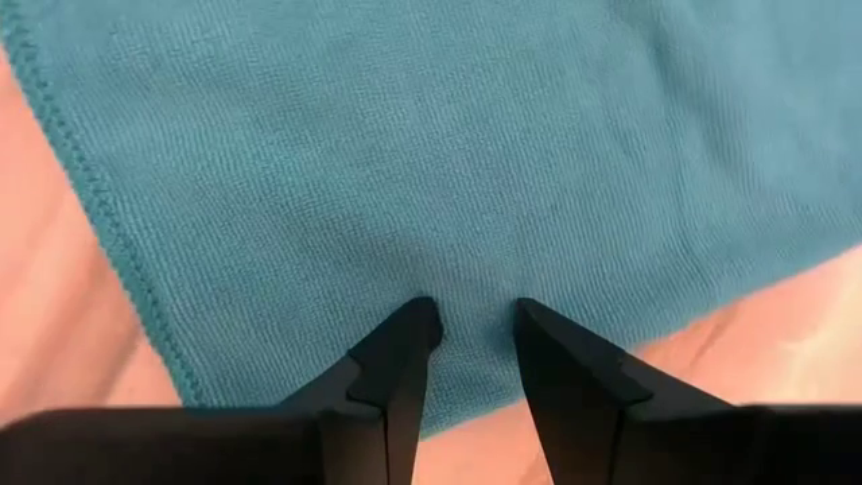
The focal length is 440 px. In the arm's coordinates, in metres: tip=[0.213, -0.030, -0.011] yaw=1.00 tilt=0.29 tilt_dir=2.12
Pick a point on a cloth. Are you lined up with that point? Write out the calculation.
Cloth: pixel (337, 156)
Going straight down, the gripper lands at: (472, 320)
Error right in the picture: about -0.033 m
Error up in the picture: about 0.041 m
Picture right, in the arm's axes = (cos(yaw), sin(yaw)) = (cos(1.00), sin(1.00)) = (0.540, 0.841)
Picture up, in the arm's axes = (-sin(yaw), cos(yaw)) = (-0.841, 0.540)
Move = error right * picture right + error up * picture up = -0.033 * (0.540, 0.841) + 0.041 * (-0.841, 0.540) = (-0.052, -0.006) m
Goal = tip + move = (0.213, -0.030) + (-0.052, -0.006) = (0.161, -0.036) m
Distance to move = sqrt((-0.052)^2 + (-0.006)^2) = 0.052 m
Lined up (within 0.02 m)? 0.052 >= 0.02, so no
